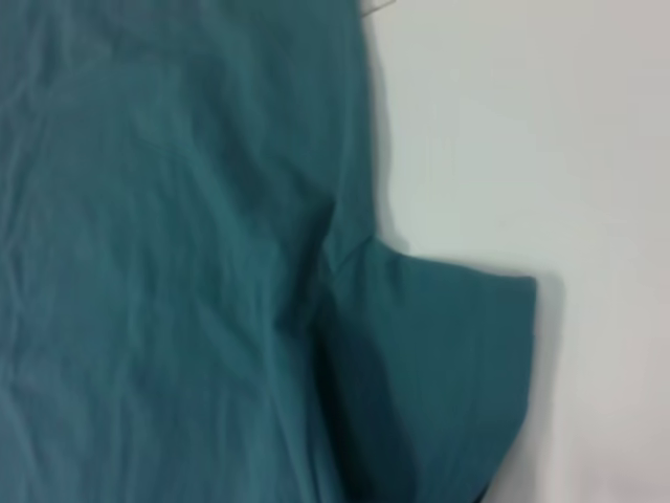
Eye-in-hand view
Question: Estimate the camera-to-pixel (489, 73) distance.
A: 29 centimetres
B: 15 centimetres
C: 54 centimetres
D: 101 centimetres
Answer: A

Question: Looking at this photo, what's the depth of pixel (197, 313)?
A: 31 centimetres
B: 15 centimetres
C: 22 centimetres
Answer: A

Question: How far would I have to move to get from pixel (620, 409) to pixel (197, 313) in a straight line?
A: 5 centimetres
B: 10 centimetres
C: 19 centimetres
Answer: C

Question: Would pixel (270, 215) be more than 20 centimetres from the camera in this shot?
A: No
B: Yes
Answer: B

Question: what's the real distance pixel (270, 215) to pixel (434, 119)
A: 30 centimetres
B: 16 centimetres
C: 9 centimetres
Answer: C

